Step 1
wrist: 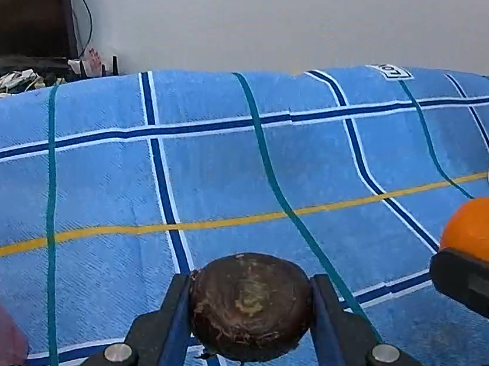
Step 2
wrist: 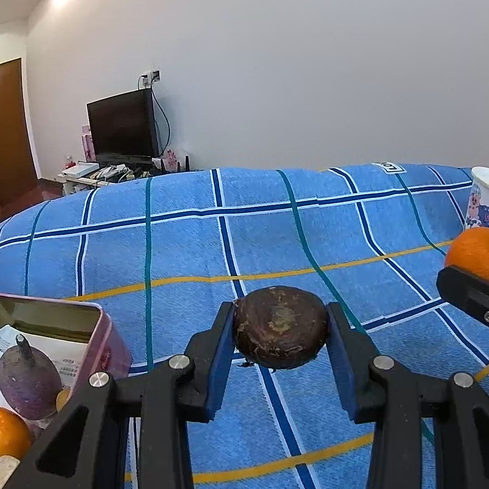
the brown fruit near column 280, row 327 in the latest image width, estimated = 4 cm.
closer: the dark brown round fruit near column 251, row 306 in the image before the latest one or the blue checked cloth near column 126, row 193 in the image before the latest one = The dark brown round fruit.
